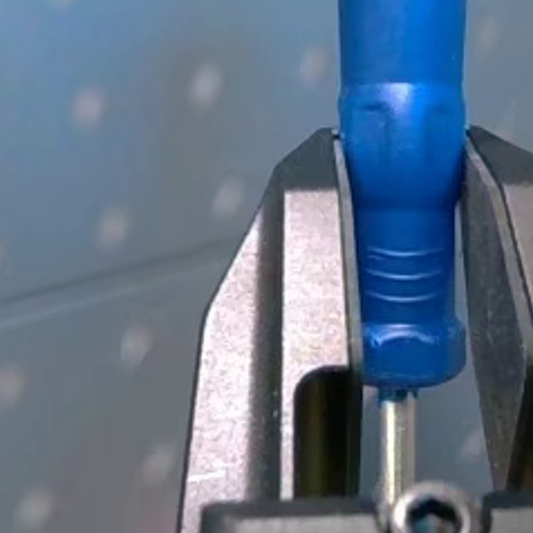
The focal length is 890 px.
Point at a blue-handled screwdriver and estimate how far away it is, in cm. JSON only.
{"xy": [404, 66], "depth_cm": 17.2}
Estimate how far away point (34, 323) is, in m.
0.172
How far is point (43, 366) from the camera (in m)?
0.171
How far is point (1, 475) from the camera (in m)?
0.164
